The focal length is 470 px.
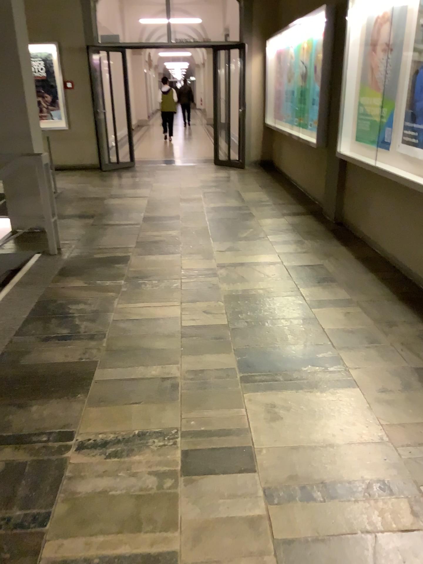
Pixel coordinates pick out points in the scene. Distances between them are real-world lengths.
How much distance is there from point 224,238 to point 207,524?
3.26 m

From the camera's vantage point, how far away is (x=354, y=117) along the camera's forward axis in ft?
15.0

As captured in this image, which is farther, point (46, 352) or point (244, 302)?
point (244, 302)

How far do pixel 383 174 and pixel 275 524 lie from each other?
3073 millimetres

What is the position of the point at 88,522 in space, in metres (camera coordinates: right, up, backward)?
(-0.43, -0.86, -1.62)

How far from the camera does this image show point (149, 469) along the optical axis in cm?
184

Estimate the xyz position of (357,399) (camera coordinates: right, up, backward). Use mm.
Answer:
(703, -591, -2238)

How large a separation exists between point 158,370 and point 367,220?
2727 mm

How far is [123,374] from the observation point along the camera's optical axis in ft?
8.13

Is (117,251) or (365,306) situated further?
(117,251)

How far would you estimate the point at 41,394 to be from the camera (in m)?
2.33

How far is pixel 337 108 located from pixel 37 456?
4.15 meters

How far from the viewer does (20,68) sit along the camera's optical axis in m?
4.59

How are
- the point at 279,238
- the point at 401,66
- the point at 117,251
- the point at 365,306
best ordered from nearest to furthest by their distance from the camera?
1. the point at 365,306
2. the point at 401,66
3. the point at 117,251
4. the point at 279,238

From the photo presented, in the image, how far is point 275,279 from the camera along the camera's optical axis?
363 cm

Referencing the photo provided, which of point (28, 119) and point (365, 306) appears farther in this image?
point (28, 119)

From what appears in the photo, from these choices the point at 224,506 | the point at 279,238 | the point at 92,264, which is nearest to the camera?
the point at 224,506

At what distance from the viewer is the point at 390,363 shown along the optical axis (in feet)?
8.29

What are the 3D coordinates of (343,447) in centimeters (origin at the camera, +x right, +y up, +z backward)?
(55, -71, -193)

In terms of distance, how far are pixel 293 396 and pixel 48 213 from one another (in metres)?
3.00

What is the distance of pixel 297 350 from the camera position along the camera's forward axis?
2.68 meters

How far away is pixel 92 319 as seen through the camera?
10.1 feet

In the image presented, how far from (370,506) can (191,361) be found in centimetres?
119
